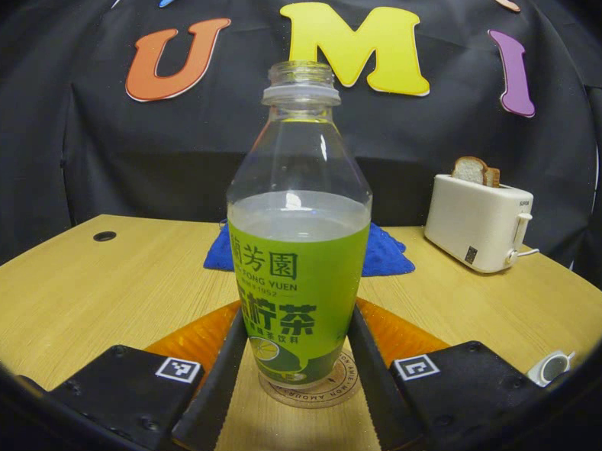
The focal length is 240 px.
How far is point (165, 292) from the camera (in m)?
0.248
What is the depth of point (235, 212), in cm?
8.8
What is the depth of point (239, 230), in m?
0.086
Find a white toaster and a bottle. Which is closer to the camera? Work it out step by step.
White toaster: pixel (479, 216), depth: about 29.3 cm
Bottle: pixel (299, 197), depth: about 8.1 cm
Compare the depths: 8.1 < 29.3
Closer: bottle
